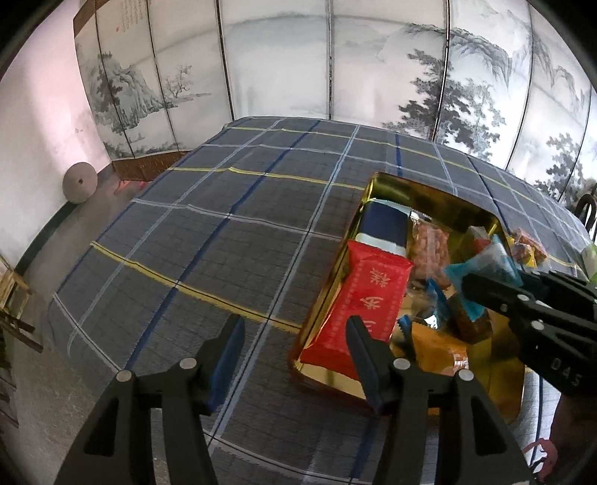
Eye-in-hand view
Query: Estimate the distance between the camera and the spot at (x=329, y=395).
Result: 5.7 inches
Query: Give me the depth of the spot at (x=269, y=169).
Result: 14.0 inches
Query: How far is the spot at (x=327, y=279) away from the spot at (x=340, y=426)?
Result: 4.3 inches
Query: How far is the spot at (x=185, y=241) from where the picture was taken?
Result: 10.0 inches
